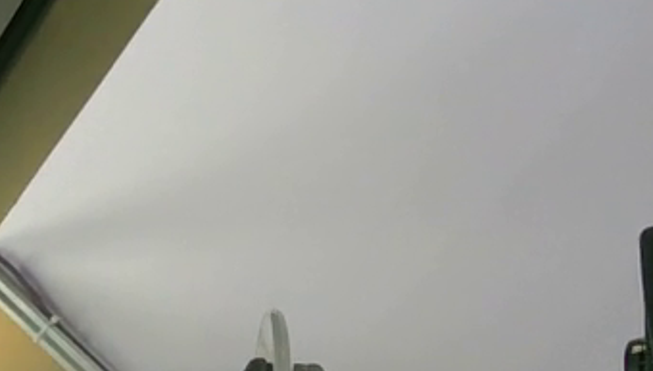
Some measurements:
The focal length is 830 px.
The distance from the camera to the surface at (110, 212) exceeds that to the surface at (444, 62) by 125 mm.
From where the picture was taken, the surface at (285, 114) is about 866 mm away.
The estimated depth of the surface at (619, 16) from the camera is 764 mm.
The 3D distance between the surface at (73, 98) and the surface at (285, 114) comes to 1809 mm.
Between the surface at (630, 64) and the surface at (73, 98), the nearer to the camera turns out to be the surface at (630, 64).
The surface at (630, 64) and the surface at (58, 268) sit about 654 mm from each other.
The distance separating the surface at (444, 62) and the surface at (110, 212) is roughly 406 mm.
